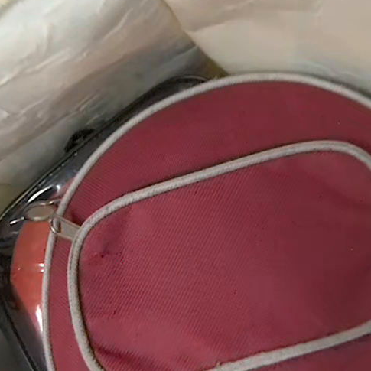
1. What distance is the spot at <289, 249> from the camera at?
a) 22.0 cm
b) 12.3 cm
a
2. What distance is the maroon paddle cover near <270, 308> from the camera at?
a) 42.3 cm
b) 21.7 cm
b
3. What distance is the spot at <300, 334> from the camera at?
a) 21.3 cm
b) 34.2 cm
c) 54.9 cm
a
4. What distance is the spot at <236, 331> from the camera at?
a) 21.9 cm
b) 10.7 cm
a
